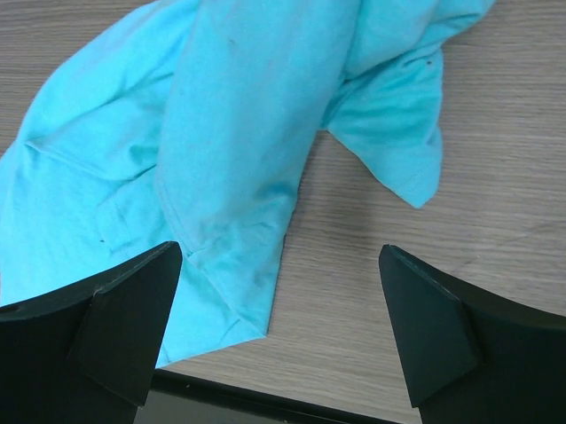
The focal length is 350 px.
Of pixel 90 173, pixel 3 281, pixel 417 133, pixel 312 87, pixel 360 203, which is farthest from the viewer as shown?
pixel 3 281

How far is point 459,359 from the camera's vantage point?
82mm

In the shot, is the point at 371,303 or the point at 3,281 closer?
the point at 371,303

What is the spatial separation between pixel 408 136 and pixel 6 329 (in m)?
0.198

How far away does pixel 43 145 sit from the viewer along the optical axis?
25.3 cm

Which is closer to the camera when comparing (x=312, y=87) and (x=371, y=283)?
(x=312, y=87)

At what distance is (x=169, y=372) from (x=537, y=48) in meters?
0.336

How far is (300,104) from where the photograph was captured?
17.2cm

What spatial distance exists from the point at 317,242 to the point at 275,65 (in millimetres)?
119

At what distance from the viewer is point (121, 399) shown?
0.326 ft

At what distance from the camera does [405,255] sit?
127 millimetres

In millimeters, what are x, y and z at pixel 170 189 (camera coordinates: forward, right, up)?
(217, -70, 14)

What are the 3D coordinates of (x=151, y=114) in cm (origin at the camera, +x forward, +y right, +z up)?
(23.8, -9.0, 6.7)

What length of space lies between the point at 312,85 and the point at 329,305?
14.7 cm

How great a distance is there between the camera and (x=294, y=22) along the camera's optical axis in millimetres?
158

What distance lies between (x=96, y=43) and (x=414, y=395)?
28.5cm

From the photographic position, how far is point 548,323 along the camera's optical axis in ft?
0.223

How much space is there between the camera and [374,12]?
15.6cm

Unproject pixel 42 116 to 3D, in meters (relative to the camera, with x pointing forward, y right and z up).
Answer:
(0.257, -0.180, 0.071)

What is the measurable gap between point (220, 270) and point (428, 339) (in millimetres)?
163

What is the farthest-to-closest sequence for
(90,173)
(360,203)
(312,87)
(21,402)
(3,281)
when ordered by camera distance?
(3,281) → (90,173) → (360,203) → (312,87) → (21,402)

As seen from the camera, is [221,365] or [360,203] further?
[221,365]

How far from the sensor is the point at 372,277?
0.232 m
